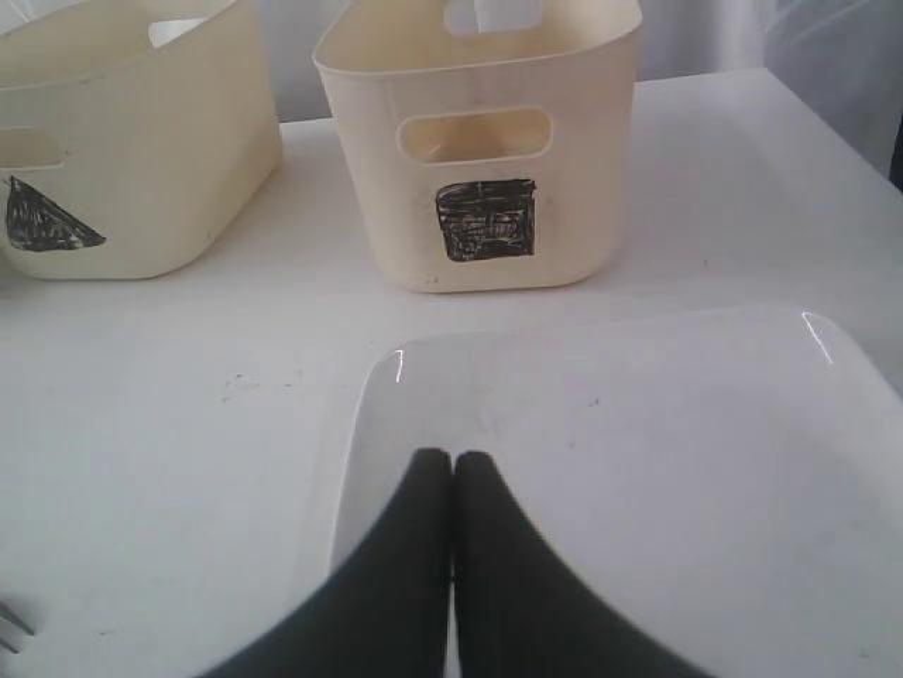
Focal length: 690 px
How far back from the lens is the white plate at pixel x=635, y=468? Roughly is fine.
It's 32 cm away.
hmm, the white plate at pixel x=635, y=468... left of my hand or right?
Right!
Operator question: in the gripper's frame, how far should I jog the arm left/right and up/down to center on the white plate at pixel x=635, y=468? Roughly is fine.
The gripper should go 9 cm right and 11 cm down.
